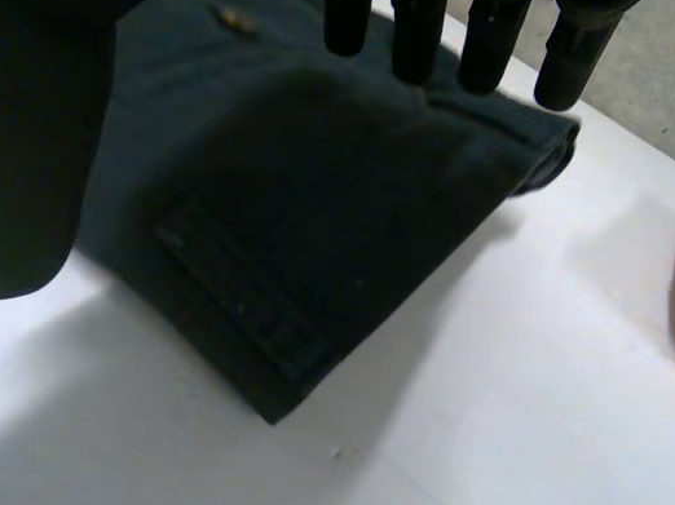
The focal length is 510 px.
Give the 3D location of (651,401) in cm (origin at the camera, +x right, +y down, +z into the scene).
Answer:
(13.2, 6.3, 21.6)

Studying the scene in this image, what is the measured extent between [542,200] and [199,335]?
0.24 metres

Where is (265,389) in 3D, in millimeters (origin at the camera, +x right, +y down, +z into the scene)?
(-20, 38, 142)

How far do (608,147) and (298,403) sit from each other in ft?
1.45

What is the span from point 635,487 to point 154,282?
0.18m

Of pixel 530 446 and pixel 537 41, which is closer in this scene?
pixel 530 446

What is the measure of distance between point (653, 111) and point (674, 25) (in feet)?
0.28

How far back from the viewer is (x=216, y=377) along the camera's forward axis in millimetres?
141

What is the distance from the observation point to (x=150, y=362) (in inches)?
5.36

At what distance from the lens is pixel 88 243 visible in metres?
0.15

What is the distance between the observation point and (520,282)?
0.24 metres

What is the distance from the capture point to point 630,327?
0.820 ft

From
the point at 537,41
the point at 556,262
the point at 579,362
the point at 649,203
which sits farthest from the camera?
the point at 537,41

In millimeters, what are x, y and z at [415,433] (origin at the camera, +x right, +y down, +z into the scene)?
(24, 55, 155)

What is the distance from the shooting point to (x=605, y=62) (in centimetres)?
54.5

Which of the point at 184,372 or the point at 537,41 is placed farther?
the point at 537,41

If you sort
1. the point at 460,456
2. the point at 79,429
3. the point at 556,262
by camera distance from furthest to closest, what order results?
the point at 556,262
the point at 460,456
the point at 79,429

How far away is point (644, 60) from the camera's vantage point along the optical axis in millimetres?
528

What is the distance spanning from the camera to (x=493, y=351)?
0.20 metres

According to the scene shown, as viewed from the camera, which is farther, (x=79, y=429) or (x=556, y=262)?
(x=556, y=262)

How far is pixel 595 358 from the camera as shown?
8.71 inches

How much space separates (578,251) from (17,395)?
271 mm

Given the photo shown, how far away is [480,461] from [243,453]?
0.247 feet
